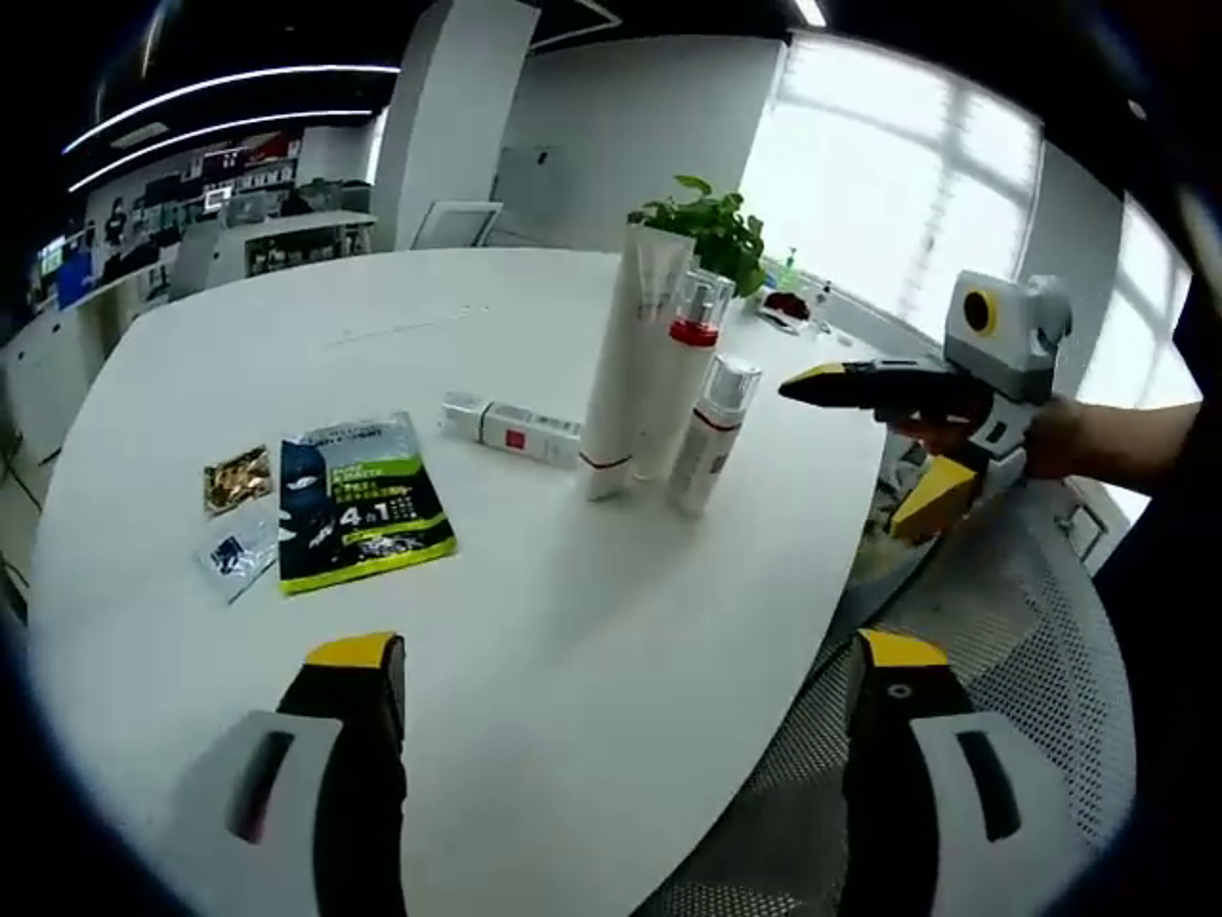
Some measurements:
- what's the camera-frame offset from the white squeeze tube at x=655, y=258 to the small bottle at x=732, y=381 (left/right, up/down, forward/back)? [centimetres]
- 5.1 centimetres to the right, then 6.2 centimetres down, then 4.1 centimetres forward
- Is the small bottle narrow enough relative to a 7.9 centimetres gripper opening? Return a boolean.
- true
